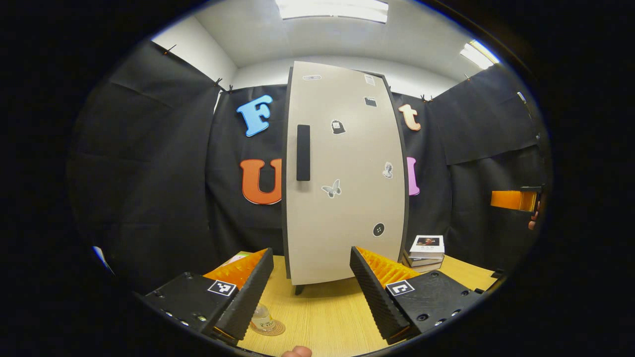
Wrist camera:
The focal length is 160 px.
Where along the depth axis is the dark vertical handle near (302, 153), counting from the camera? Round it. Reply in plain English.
The camera is 0.35 meters from the dark vertical handle near (302, 153).

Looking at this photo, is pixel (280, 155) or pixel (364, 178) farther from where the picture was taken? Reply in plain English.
Pixel (280, 155) is the farther one.

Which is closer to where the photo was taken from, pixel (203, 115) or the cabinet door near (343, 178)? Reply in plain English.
The cabinet door near (343, 178) is nearer.

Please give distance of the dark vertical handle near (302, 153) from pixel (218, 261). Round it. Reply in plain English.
The distance is about 1.02 meters.

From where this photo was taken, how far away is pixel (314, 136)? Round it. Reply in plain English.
0.37 meters or so.

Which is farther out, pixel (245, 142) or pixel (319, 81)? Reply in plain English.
The farther one is pixel (245, 142).

